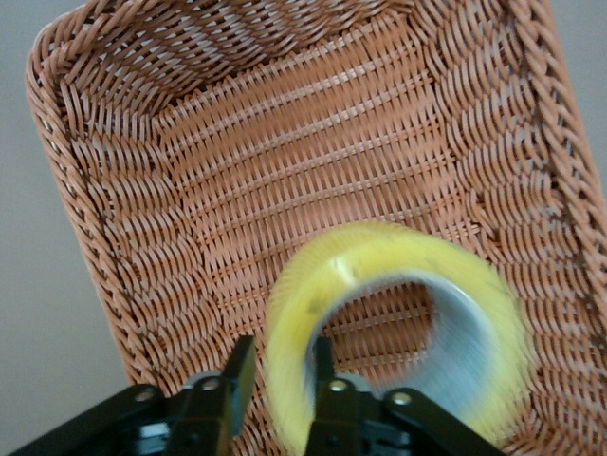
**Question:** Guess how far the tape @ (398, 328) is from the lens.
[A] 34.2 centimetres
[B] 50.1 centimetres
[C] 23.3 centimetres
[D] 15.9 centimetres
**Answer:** [C] 23.3 centimetres

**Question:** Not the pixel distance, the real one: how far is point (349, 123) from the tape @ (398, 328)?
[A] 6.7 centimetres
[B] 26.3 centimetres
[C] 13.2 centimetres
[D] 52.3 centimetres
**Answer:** [C] 13.2 centimetres

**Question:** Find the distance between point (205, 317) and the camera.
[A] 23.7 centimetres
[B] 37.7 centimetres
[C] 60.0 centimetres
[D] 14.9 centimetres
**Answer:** [A] 23.7 centimetres

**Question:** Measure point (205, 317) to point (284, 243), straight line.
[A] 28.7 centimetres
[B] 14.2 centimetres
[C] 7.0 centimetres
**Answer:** [C] 7.0 centimetres

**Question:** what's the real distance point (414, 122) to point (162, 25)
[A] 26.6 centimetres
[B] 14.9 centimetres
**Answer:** [B] 14.9 centimetres

